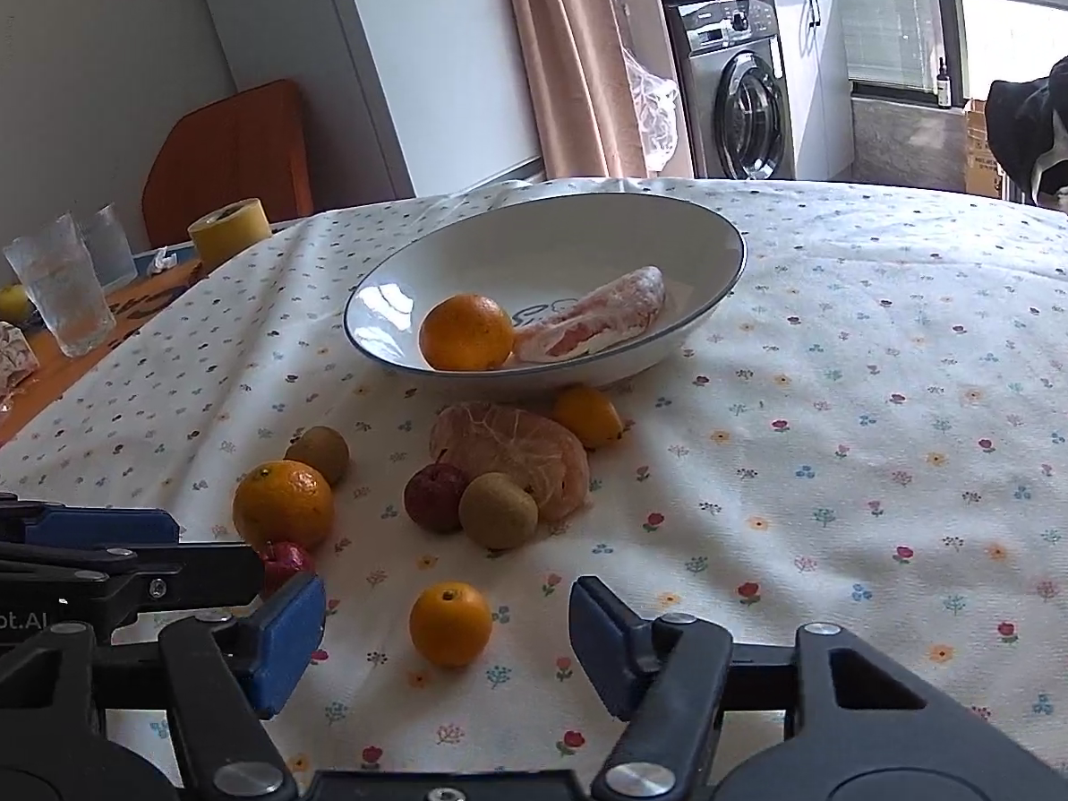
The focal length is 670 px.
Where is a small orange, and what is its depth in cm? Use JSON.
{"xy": [451, 624], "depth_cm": 18.9}
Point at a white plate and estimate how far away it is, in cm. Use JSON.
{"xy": [516, 255], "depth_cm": 40.1}
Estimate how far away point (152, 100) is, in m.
1.236
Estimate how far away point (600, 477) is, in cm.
24.9
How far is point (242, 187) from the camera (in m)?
1.182
